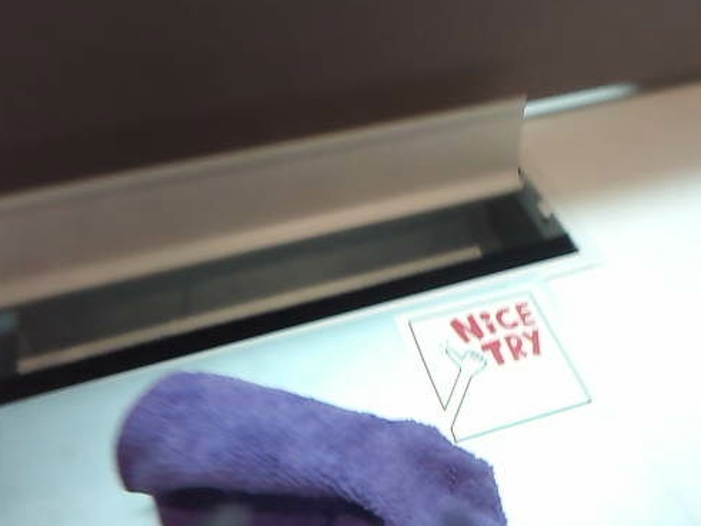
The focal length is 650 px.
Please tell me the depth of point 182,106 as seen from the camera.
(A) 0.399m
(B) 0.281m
(A) 0.399m
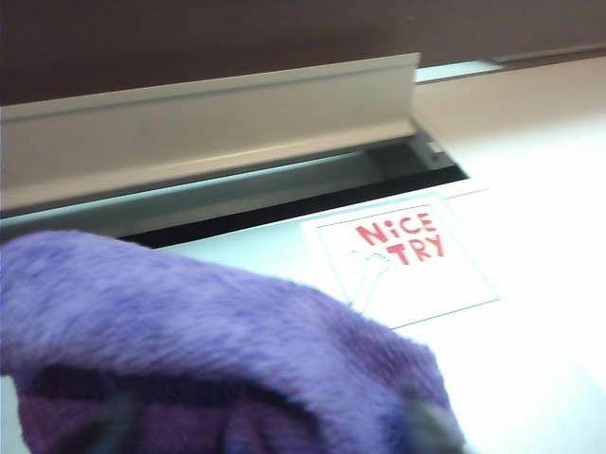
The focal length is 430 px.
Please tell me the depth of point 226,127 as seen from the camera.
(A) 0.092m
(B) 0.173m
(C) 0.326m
(C) 0.326m
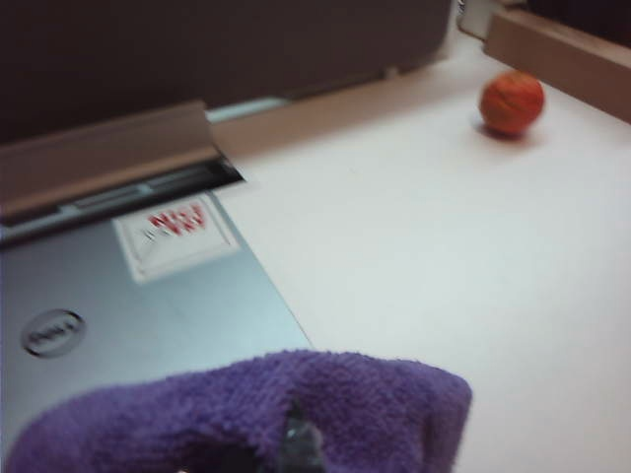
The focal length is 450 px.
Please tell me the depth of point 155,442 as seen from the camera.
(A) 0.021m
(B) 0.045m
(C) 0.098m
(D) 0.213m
(C) 0.098m
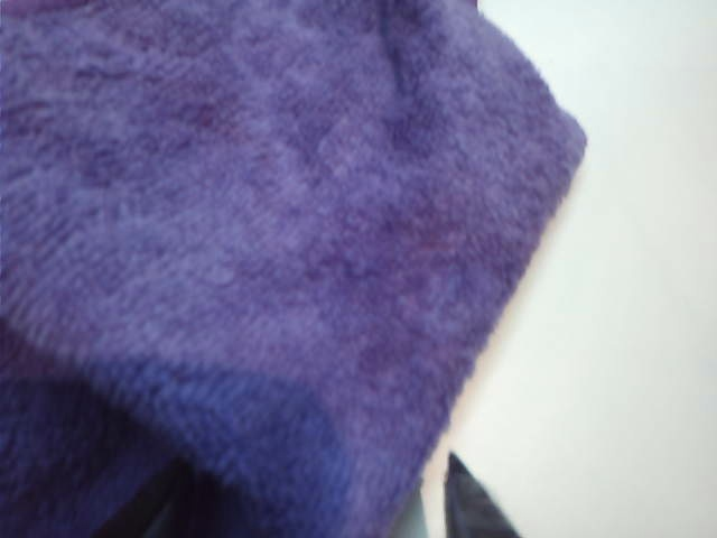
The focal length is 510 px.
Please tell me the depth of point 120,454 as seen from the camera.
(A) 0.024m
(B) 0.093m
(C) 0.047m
(B) 0.093m
